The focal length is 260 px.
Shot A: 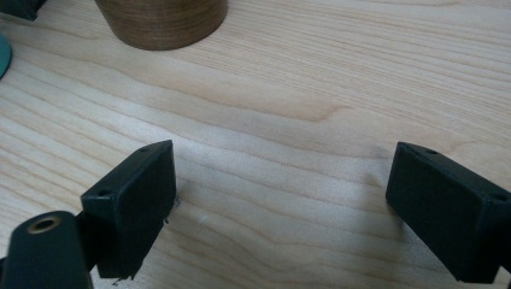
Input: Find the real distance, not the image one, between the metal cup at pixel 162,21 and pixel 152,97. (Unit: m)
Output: About 0.035 m, straight-line.
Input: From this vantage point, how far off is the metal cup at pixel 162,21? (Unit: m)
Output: It's 0.121 m away.
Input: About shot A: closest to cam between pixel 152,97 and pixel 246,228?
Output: Pixel 246,228 is in front.
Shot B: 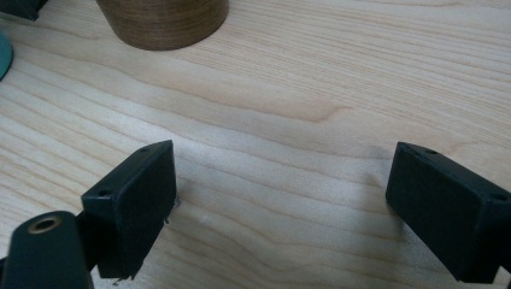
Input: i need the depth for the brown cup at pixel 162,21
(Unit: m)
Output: 0.121 m, roughly.
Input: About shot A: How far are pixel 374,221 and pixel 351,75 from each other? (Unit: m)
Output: approx 0.070 m
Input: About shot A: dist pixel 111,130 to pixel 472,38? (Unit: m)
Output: About 0.186 m, straight-line.
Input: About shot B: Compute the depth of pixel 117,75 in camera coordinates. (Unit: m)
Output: Maybe 0.129 m.
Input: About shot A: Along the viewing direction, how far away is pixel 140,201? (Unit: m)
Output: I'd say 0.066 m.
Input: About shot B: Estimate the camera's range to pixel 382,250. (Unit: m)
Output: Approximately 0.090 m.
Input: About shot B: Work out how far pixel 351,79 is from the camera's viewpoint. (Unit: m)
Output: 0.126 m or so.
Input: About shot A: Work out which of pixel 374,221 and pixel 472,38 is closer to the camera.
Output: Pixel 374,221.
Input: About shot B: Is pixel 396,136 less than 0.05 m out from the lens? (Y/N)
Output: N
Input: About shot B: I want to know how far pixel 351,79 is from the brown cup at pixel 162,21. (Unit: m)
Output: They're about 0.093 m apart.
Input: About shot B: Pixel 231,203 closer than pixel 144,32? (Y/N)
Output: Y
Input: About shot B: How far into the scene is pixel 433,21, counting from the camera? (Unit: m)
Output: Roughly 0.144 m.
